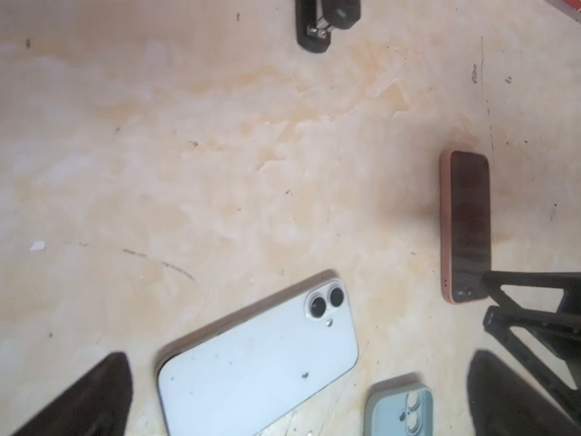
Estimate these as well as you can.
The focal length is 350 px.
<question>Edge to edge, how wide is the white phone seen at (242, 378)?
(1) 16 cm
(2) 7 cm
(3) 2 cm
(4) 3 cm</question>
<answer>2</answer>
<question>How long is the white phone seen at (242, 378) please?
(1) 10 cm
(2) 15 cm</question>
<answer>2</answer>
